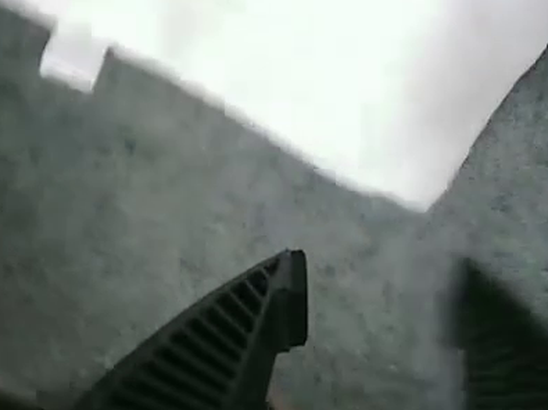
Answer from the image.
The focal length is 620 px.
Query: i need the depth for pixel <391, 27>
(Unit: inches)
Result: 7.3 inches
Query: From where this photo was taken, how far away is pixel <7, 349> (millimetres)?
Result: 266 millimetres
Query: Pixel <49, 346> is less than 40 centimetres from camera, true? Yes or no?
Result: yes
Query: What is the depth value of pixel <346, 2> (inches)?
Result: 7.3 inches
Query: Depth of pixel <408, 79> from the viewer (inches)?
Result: 7.6 inches
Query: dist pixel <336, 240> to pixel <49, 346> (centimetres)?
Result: 12.4 centimetres
